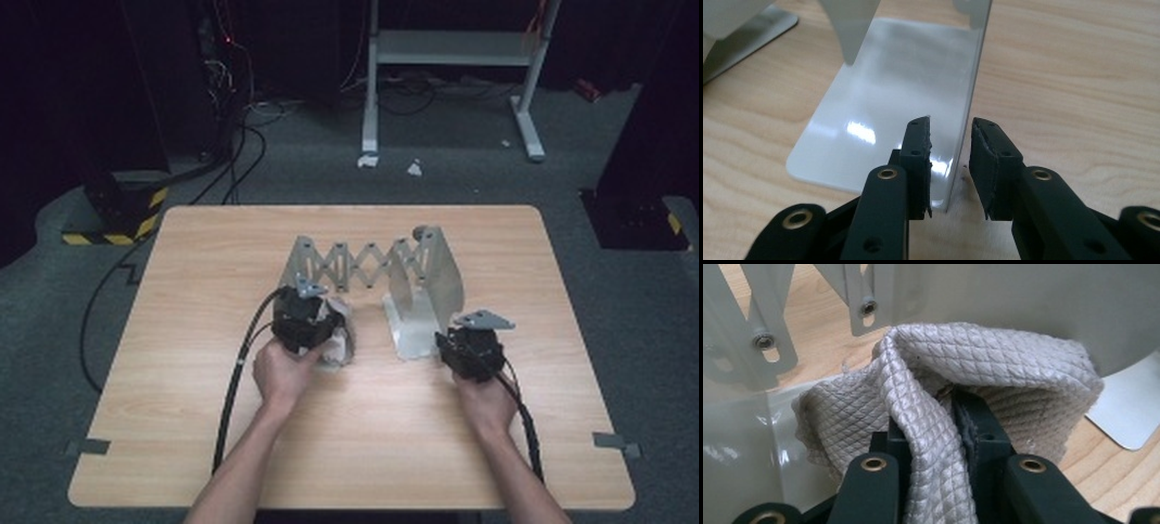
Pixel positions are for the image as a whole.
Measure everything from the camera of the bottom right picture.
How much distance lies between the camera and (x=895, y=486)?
0.210 ft

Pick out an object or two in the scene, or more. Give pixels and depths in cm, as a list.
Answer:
- quilted grey cloth [1000,362]: 8.9 cm

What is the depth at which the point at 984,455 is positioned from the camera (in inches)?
3.02

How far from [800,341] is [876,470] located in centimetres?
14.0

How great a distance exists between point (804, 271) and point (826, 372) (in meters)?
0.088

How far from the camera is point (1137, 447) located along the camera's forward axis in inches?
7.18

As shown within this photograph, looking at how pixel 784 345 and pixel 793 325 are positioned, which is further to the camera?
pixel 793 325

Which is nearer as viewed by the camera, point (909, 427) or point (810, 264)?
point (909, 427)

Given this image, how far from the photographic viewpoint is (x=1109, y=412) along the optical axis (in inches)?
7.56

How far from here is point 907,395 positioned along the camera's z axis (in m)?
0.086

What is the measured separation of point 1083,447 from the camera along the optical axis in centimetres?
17.7

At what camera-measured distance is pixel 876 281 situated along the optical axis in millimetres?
146

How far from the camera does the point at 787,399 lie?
161mm

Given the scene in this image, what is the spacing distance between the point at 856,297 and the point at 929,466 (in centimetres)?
10.2

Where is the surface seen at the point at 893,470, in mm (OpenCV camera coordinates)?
(-9, 17, 69)

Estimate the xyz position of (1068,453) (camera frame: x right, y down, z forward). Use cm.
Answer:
(7.4, 3.3, 17.4)

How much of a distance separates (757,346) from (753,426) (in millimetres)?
42

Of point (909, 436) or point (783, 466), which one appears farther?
point (783, 466)
